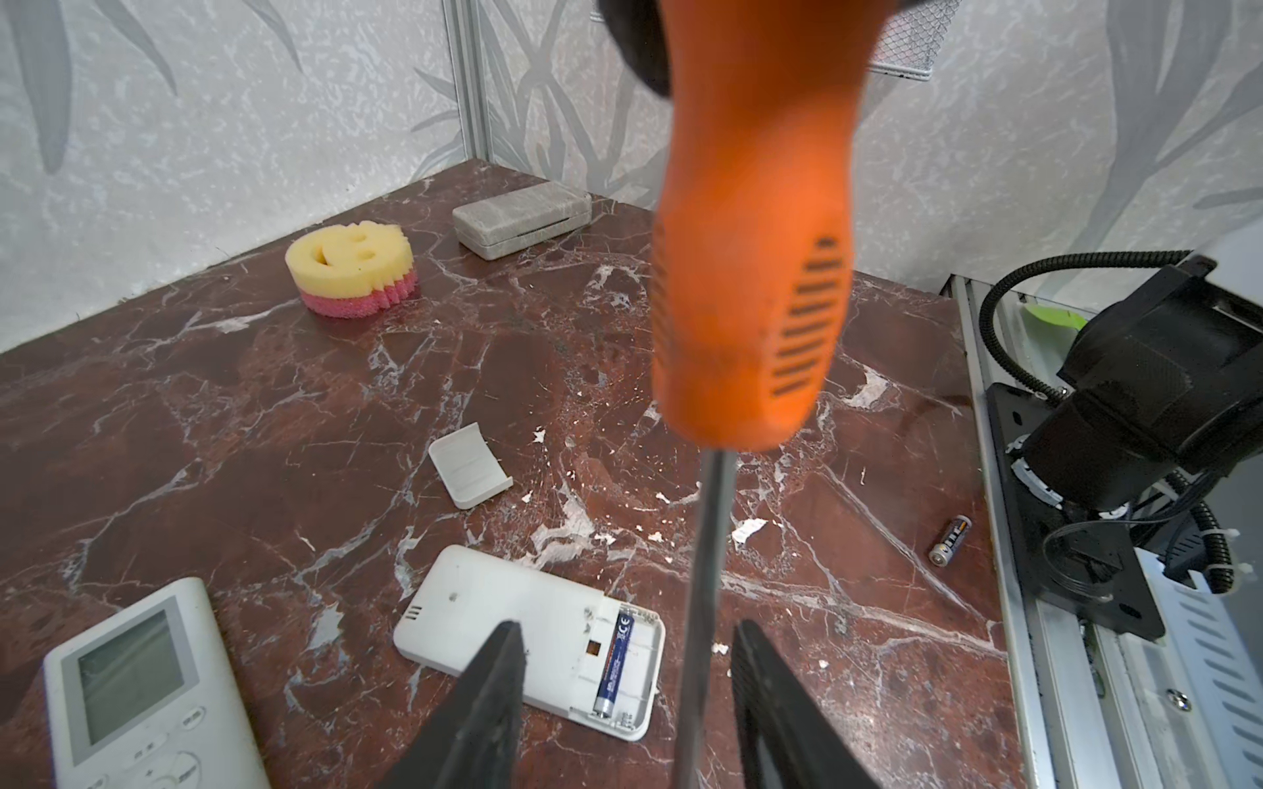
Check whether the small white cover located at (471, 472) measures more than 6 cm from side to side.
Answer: No.
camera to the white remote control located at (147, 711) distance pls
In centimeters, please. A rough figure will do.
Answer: 19 cm.
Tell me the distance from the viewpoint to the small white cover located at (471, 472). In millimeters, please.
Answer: 292 mm.
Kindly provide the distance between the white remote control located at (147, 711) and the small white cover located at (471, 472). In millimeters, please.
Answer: 164 mm.
